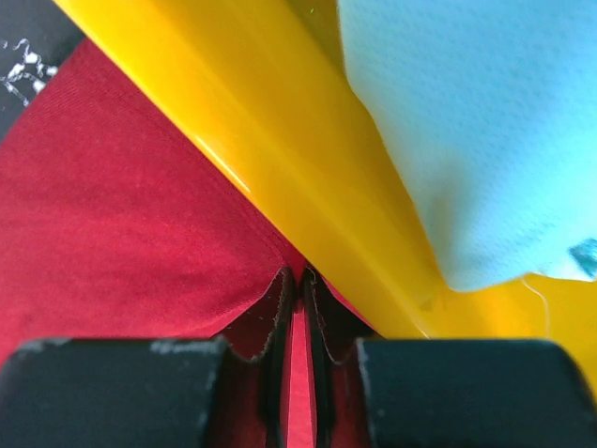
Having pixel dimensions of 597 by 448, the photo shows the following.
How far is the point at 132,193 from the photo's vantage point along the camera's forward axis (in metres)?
0.148

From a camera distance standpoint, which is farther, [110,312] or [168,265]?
[110,312]

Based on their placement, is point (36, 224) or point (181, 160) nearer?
point (181, 160)

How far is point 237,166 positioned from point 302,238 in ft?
0.080

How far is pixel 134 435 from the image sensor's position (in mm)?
29

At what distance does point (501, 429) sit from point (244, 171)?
0.227 ft

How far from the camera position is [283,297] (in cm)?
11.3

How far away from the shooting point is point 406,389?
32mm

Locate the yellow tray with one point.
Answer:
(280, 159)

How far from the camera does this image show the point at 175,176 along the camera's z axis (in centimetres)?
14.1

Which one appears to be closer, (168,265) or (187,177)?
(187,177)

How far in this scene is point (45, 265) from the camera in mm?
188

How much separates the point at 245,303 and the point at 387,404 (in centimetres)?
14.6

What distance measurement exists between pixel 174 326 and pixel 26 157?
4.12 inches

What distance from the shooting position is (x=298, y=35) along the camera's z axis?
0.100 metres

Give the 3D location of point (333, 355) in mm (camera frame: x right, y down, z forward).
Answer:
(7, 25, 69)

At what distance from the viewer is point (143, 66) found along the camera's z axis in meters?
0.077

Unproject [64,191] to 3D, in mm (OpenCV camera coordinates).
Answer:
(-100, -14, 156)
